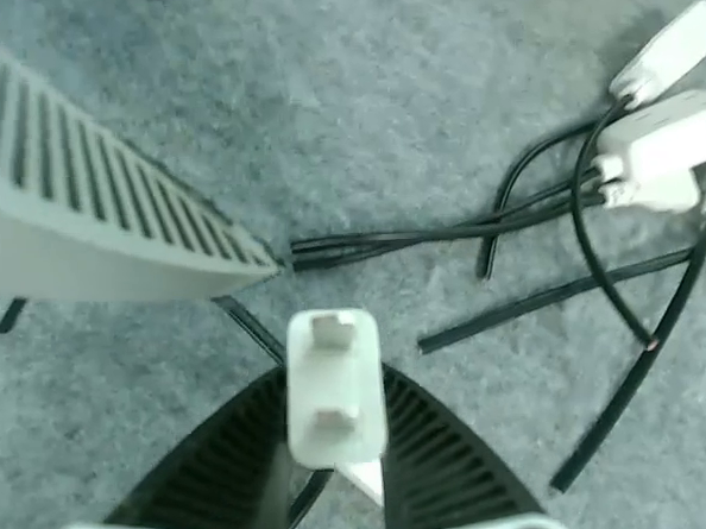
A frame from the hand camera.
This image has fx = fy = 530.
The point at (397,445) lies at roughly 4 in from the camera.
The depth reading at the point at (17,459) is 7 in.
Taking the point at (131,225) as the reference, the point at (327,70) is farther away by 6 in.
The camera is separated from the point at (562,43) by 10 in.
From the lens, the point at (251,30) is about 9 in away.
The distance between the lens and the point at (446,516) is 3 in.
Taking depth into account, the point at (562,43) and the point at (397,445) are 9 in apart.
